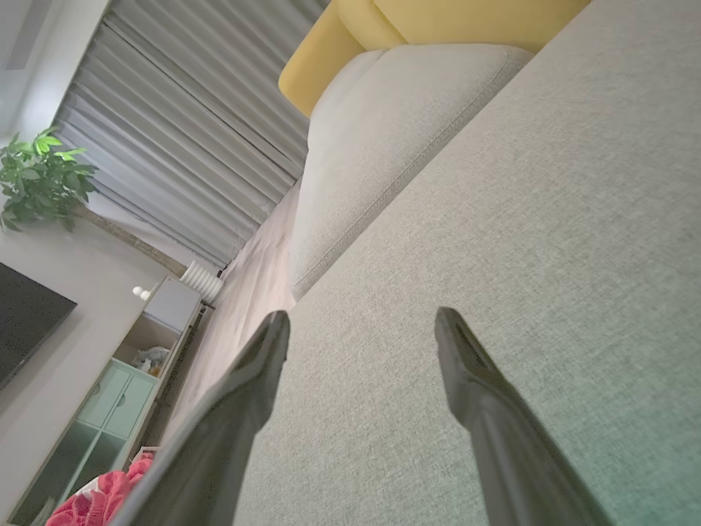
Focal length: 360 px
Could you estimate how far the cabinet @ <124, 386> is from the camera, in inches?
Maybe 83 inches.

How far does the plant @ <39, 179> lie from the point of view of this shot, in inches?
That's 105 inches.

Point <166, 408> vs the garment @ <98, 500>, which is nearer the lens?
The garment @ <98, 500>, it seems.

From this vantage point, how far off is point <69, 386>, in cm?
Around 223 centimeters.

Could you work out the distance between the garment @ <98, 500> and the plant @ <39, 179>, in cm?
Best guess: 312 centimeters.

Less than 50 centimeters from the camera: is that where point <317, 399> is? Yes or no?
Yes.

